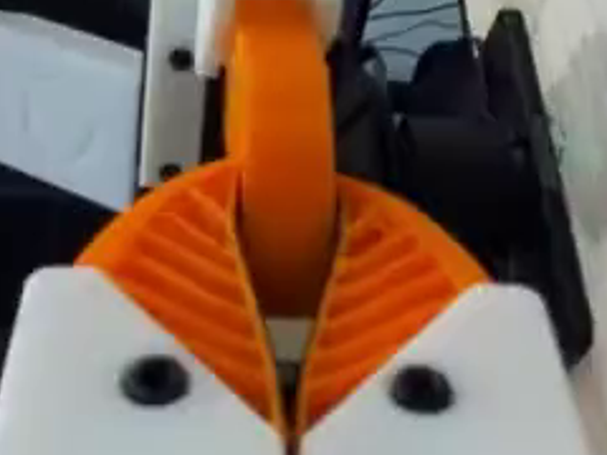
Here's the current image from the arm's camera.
1. Q: distance between the surface at [26, 61] and the surface at [61, 109]? Measure in meters.
0.022
2. i need the depth for the surface at [476, 233]
Measure in meters.
0.450
3. Tell me the distance from the viewpoint to the surface at [61, 109]. Measure in meters.
0.326
